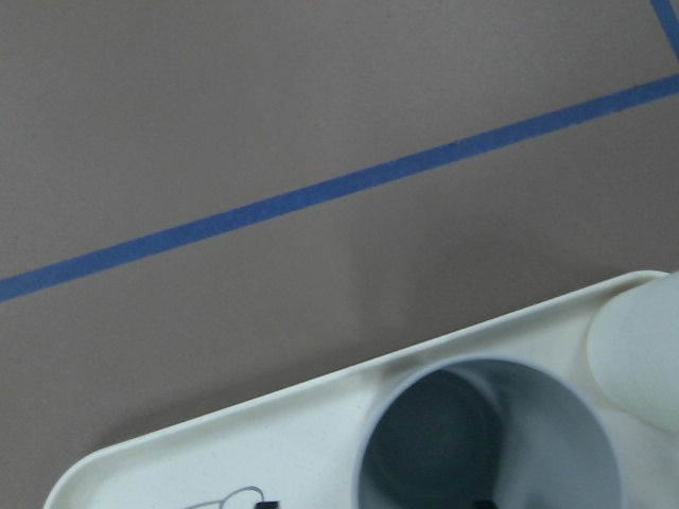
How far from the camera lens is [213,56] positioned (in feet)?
0.81

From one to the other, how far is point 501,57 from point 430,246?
106 mm

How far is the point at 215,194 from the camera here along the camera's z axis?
23.6cm

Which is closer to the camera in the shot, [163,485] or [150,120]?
[163,485]

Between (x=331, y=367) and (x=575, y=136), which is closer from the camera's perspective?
(x=331, y=367)

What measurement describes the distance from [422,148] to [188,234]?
121 millimetres

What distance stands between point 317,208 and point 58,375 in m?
0.14

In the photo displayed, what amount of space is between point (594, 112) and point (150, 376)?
250mm

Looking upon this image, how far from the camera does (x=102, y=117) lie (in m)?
0.24

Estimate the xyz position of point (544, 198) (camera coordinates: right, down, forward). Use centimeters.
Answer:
(10.0, -2.9, 24.1)

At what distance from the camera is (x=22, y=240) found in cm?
23.1

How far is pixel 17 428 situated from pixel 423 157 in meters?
0.22

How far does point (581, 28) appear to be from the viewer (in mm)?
256

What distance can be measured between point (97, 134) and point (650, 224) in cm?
27.3

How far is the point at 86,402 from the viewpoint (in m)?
0.22

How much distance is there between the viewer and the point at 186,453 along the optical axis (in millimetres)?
217

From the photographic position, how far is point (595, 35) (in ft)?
0.84

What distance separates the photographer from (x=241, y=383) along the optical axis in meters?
0.22

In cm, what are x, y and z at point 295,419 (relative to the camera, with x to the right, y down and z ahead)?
(-2.0, 7.2, 22.0)

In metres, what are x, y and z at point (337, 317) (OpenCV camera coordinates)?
(-0.001, 0.028, 0.229)
